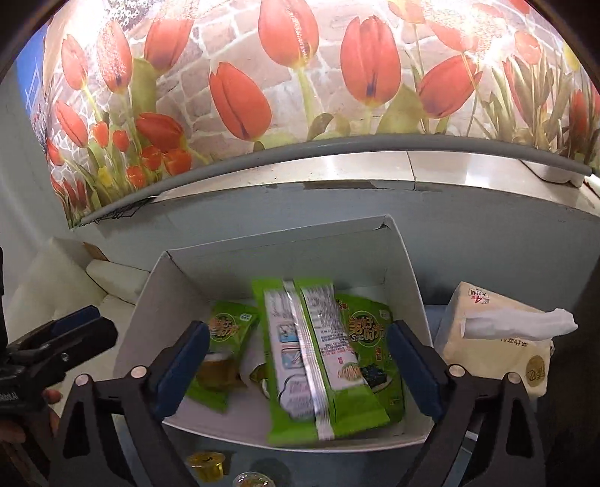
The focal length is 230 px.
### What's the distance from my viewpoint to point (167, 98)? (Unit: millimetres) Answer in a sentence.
Looking through the camera, point (167, 98) is about 203 millimetres away.

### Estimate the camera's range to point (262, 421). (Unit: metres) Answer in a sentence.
Looking through the camera, point (262, 421) is about 0.213 metres away.

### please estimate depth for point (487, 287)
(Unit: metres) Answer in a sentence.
The distance from the camera to point (487, 287) is 0.302 metres.

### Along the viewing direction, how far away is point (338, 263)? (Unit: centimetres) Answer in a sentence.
Along the camera's viewing axis, point (338, 263) is 26.4 centimetres out.

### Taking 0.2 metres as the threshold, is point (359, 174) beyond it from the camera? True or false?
True.

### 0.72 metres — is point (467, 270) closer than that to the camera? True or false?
True.

